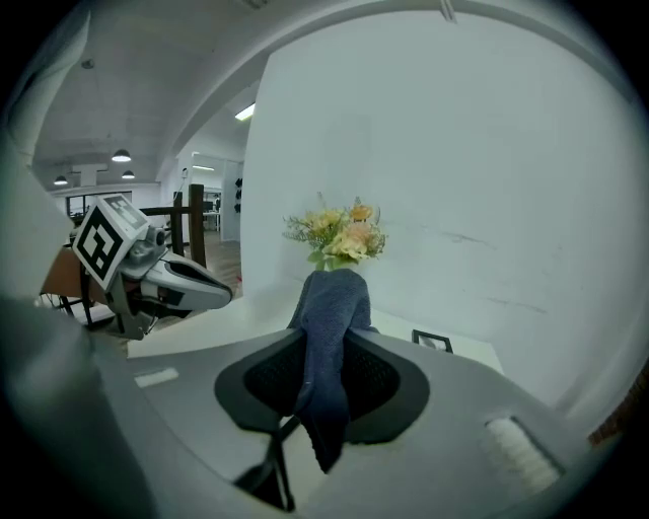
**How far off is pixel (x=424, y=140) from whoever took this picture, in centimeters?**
33.2 cm

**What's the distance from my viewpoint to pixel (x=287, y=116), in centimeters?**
53.8 cm

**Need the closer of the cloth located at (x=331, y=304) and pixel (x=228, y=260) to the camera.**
The cloth located at (x=331, y=304)

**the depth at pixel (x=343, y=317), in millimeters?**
99 mm

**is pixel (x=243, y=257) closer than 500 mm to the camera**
No

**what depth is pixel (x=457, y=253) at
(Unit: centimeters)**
34.7 cm

